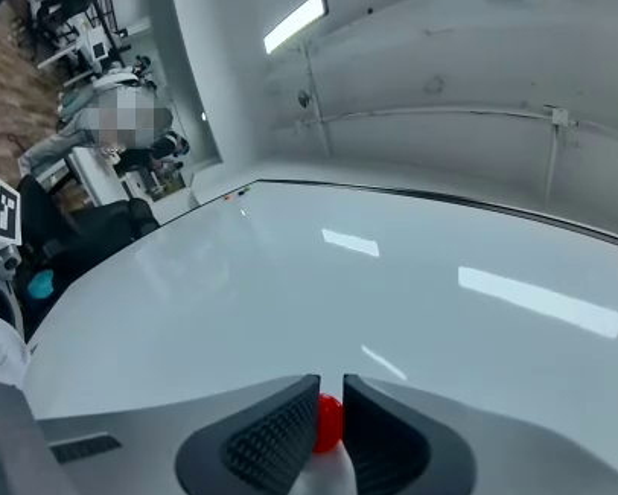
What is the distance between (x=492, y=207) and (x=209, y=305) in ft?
1.159

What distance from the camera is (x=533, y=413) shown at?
63 mm

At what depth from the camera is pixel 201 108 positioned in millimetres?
3415

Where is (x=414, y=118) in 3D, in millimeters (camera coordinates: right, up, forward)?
(804, 1039, 1586)

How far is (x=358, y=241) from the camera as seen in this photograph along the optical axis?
260mm

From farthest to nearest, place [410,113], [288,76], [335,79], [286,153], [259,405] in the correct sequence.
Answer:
[286,153] > [288,76] > [335,79] > [410,113] > [259,405]

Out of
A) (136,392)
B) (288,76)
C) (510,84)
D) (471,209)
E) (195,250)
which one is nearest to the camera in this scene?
(136,392)

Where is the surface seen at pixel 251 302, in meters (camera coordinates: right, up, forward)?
(-0.056, -0.053, 0.219)

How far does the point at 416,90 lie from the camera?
1599 millimetres

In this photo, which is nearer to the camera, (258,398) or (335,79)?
(258,398)

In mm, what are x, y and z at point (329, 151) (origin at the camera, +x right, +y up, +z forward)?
(236, 1188, 2752)

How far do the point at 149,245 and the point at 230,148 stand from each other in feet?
12.031

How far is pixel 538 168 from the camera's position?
941mm

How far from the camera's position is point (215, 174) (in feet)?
12.594

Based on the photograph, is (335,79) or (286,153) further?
(286,153)

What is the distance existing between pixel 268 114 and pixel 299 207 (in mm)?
4008

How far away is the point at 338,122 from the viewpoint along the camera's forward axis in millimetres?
2370

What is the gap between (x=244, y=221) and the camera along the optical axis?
1.601 feet

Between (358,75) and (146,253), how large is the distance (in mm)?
2347

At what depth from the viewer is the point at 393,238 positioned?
0.797 feet

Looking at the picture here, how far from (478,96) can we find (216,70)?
369.5 cm

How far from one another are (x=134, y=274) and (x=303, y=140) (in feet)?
10.328

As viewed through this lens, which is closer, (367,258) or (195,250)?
(367,258)
